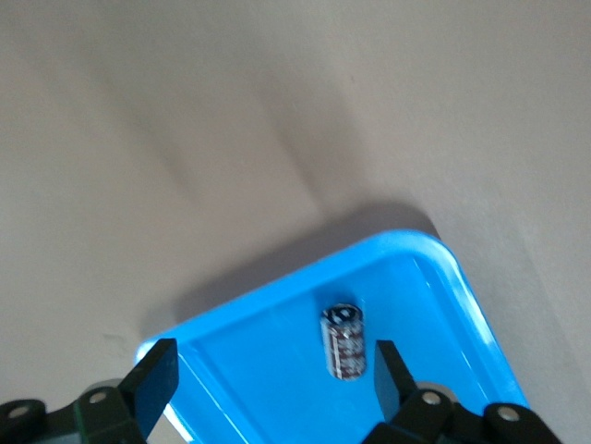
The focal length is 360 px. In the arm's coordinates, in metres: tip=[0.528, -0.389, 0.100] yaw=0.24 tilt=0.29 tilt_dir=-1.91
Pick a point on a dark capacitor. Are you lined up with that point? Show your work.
Dark capacitor: at (344, 341)
Where the gripper would land: (300, 286)
Gap right in the picture ~ 0.030 m
Gap up in the picture ~ -0.043 m
Picture right, in the arm's axes = (cos(yaw), sin(yaw)) = (cos(0.24), sin(0.24)) = (0.971, 0.238)
Picture up, in the arm's axes = (-sin(yaw), cos(yaw)) = (-0.238, 0.971)
Move = gap right * picture right + gap up * picture up = 0.030 * (0.971, 0.238) + (-0.043) * (-0.238, 0.971) = (0.039, -0.035) m
Target = tip + move = (0.528, -0.389) + (0.039, -0.035) = (0.567, -0.424) m
Distance to move = sqrt(0.039**2 + (-0.035)**2) = 0.052 m
Lined up (within 0.02 m)? 0.052 >= 0.02, so no
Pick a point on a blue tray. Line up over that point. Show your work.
Blue tray: at (461, 278)
Where the gripper would land: (300, 286)
Gap right in the picture ~ 0.098 m
Gap up in the picture ~ 0.011 m
Picture right, in the arm's axes = (cos(yaw), sin(yaw)) = (cos(0.24), sin(0.24)) = (0.971, 0.238)
Picture up, in the arm's axes = (-sin(yaw), cos(yaw)) = (-0.238, 0.971)
Move = gap right * picture right + gap up * picture up = 0.098 * (0.971, 0.238) + 0.011 * (-0.238, 0.971) = (0.093, 0.034) m
Target = tip + move = (0.528, -0.389) + (0.093, 0.034) = (0.621, -0.355) m
Distance to move = sqrt(0.093**2 + 0.034**2) = 0.099 m
Lined up already (within 0.02 m)? 0.099 >= 0.02, so no
